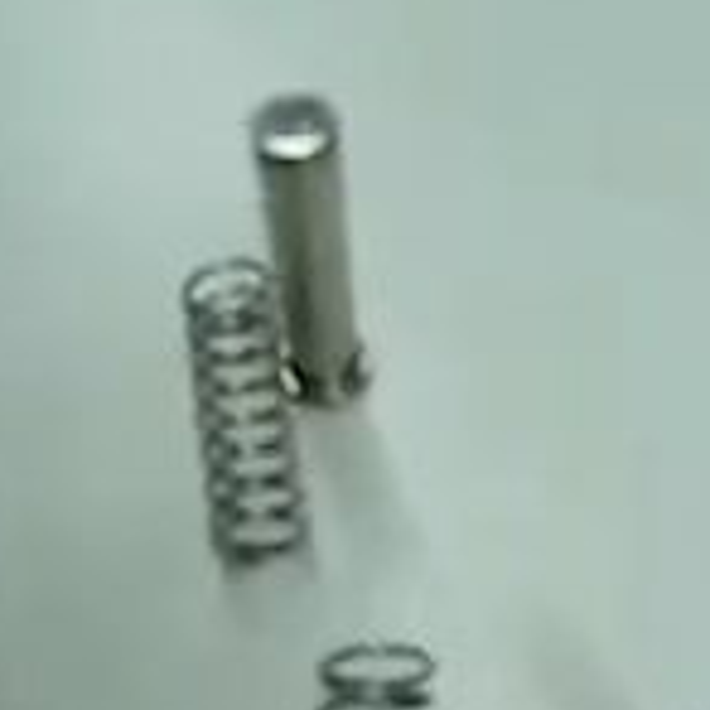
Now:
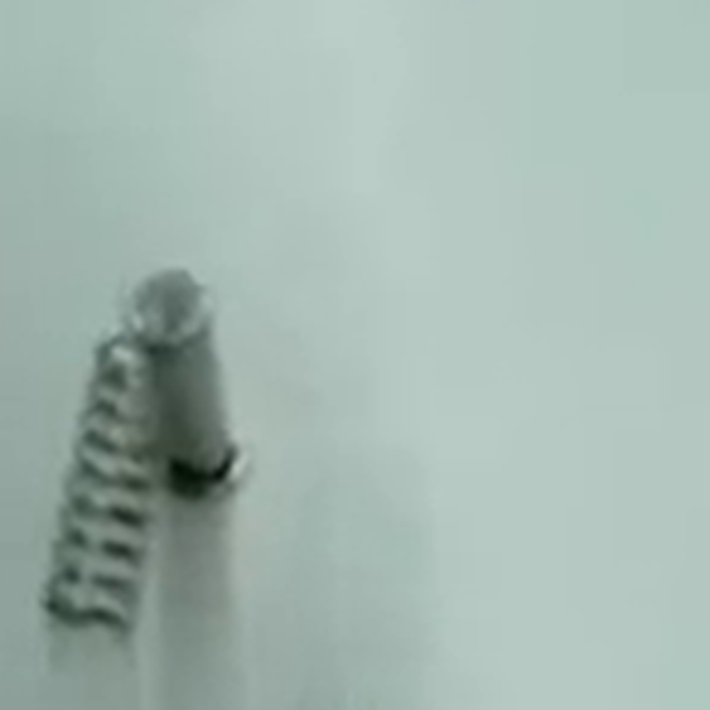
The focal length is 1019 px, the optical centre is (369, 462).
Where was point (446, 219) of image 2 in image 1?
[459, 116]
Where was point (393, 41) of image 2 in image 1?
out of view
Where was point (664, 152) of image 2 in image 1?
[621, 20]
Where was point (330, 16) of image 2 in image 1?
out of view
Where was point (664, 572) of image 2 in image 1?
out of view
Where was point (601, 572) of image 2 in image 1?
out of view
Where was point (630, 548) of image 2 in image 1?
out of view
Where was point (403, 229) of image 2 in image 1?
[424, 134]
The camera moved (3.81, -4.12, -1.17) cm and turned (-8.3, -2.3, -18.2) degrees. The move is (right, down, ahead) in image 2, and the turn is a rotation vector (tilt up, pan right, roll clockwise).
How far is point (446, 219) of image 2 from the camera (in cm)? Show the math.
Same point in image 1: (459, 116)
Lens distortion: too large to triangulate
Depth ≈ 20.7 cm
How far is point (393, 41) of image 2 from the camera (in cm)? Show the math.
Same point in image 1: out of view, so can't triangulate
Depth ≈ 22.4 cm
